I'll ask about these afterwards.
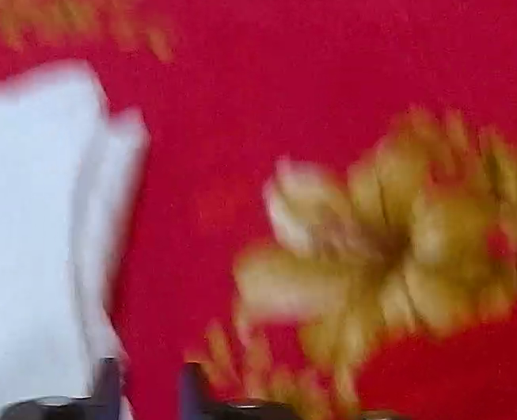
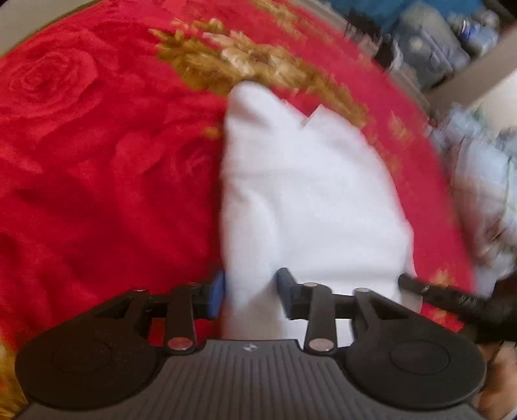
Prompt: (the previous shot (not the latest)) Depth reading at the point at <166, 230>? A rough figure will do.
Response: 294 mm

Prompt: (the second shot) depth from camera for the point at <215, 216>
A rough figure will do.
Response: 204 mm

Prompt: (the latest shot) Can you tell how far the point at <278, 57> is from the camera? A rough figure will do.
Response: 423 mm

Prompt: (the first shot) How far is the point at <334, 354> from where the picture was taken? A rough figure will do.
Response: 244 mm

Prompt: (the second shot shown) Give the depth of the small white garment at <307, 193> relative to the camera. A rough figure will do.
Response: 202 mm

